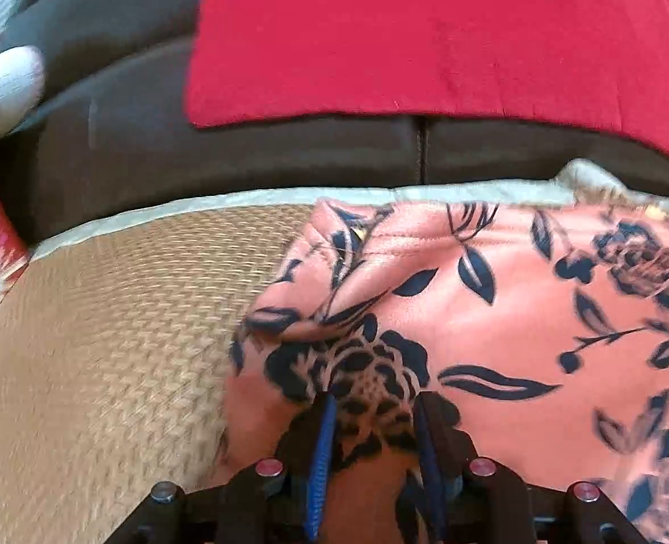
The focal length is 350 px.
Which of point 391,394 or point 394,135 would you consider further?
point 394,135

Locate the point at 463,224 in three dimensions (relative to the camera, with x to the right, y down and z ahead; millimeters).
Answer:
(69, -27, 180)

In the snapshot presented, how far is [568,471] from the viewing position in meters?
0.091

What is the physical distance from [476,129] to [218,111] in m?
0.255

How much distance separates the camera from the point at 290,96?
1.000ft

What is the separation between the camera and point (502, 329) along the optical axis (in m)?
0.141

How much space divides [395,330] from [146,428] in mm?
144

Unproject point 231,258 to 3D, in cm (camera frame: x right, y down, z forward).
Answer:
(-7.2, -1.1, 23.6)

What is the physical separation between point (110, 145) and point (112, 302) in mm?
217

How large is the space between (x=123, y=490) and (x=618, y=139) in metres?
0.529

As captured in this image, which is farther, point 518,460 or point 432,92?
point 432,92

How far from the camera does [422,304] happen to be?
0.487 feet

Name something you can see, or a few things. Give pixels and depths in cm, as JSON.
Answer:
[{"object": "woven straw mat", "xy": [105, 331], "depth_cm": 20.5}, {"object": "dark sofa", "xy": [259, 161], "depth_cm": 33.0}, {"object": "folded red cloth", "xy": [457, 23], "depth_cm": 26.8}]

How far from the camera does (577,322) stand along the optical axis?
0.139m

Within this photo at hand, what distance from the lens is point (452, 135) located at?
0.313 m

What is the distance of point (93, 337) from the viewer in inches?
8.04

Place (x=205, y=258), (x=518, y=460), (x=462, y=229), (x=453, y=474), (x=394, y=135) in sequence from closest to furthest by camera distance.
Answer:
(x=453, y=474) → (x=518, y=460) → (x=462, y=229) → (x=205, y=258) → (x=394, y=135)

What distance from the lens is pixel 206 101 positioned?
30.9cm
